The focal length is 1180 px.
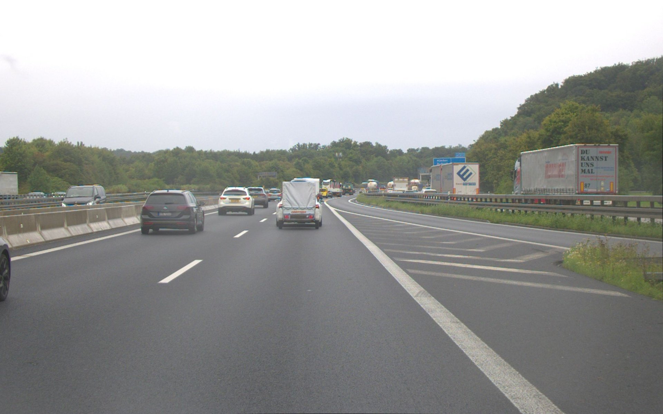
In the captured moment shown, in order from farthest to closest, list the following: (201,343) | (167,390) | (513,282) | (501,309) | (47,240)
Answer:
1. (47,240)
2. (513,282)
3. (501,309)
4. (201,343)
5. (167,390)

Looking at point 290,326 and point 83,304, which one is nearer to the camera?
point 290,326

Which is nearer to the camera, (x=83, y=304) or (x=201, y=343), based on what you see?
(x=201, y=343)

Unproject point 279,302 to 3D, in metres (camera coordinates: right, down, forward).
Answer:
(-0.66, 1.33, 15.92)

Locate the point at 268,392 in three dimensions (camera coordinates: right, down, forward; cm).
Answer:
(-45, 140, 880)

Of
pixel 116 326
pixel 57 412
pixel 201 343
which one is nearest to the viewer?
pixel 57 412

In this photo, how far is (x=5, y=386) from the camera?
9.12 m

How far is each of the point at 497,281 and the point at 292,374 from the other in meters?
10.2

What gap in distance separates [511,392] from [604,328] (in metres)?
4.45

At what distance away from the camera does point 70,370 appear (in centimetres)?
988

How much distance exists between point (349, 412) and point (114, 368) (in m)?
2.65

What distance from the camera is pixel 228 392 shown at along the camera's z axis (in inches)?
348

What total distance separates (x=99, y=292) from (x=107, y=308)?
1.94 metres

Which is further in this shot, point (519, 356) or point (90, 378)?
point (519, 356)

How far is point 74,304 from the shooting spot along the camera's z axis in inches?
595

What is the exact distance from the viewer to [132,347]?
11.4m

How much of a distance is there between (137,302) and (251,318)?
266cm

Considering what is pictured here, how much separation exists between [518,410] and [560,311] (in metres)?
7.07

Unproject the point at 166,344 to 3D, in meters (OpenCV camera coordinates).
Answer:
(-1.57, 1.36, 11.38)

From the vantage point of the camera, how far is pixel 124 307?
14957mm

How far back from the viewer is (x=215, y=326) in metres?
12.8

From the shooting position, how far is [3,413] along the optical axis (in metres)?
8.00

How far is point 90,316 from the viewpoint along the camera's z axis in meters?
13.8
